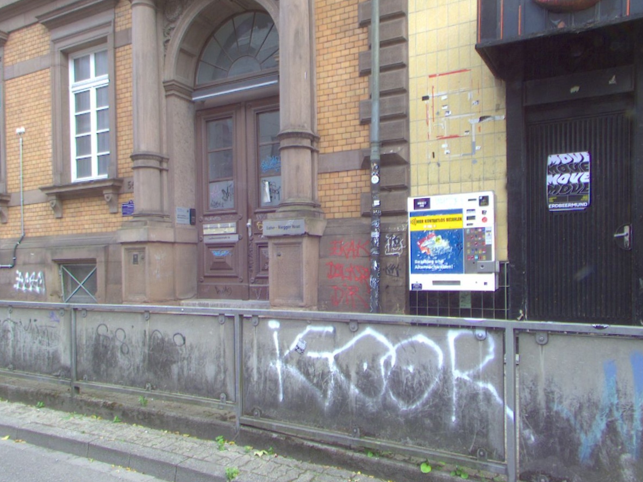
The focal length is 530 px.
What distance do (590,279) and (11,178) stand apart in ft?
32.6

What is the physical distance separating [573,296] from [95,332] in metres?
5.05

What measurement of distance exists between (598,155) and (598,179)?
249 mm

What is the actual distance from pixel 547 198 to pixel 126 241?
5768 millimetres

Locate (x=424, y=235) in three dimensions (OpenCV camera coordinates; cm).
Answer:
(113, -5, 603)

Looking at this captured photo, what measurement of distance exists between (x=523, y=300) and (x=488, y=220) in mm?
1013

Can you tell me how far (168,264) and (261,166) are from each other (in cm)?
204

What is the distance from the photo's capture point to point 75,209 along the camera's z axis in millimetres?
9289

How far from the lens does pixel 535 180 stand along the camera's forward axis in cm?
620

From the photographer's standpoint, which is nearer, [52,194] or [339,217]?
[339,217]

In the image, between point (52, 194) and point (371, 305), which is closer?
point (371, 305)

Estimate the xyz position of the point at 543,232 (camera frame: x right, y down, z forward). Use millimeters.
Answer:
(2477, -82, 6139)

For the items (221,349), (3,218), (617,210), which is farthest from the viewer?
(3,218)

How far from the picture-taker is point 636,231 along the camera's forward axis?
5763mm

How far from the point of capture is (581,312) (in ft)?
19.5

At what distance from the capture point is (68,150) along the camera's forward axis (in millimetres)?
9563

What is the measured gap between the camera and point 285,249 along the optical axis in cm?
680

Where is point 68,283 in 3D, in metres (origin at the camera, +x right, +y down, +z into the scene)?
(-4.51, 0.73, 9.25)

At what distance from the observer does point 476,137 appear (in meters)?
6.35

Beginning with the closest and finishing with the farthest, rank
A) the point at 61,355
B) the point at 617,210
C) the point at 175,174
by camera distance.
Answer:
1. the point at 61,355
2. the point at 617,210
3. the point at 175,174

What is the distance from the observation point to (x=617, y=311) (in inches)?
228

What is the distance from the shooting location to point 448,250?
5.93 metres

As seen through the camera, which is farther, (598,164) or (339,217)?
(339,217)
